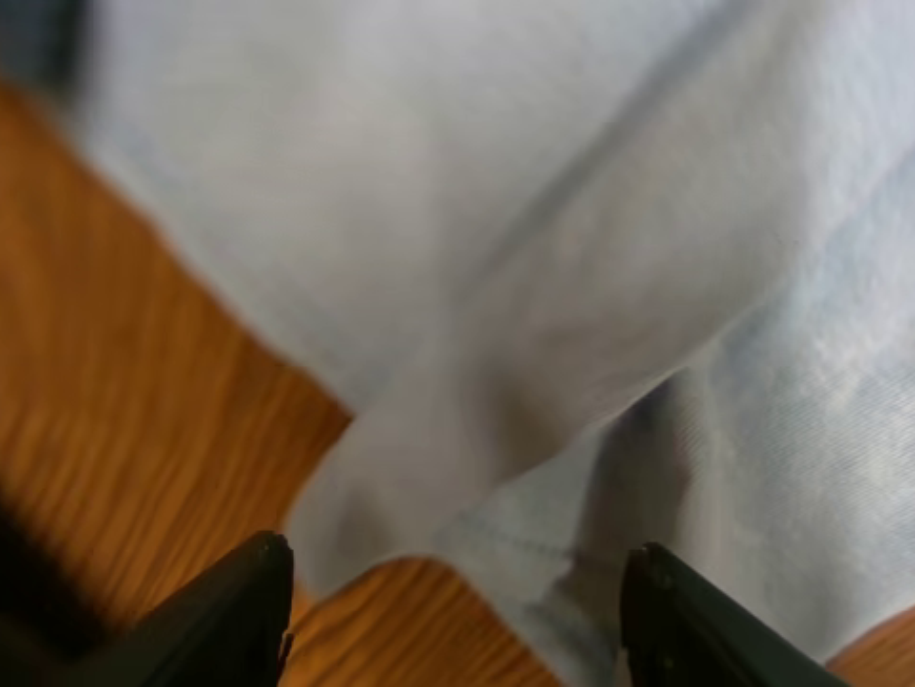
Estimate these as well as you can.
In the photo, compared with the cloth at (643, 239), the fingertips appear lower.
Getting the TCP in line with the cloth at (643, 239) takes 34 millimeters right and 39 millimeters up.
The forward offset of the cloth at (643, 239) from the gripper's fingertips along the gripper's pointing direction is 40 millimeters.
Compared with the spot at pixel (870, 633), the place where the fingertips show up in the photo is higher.
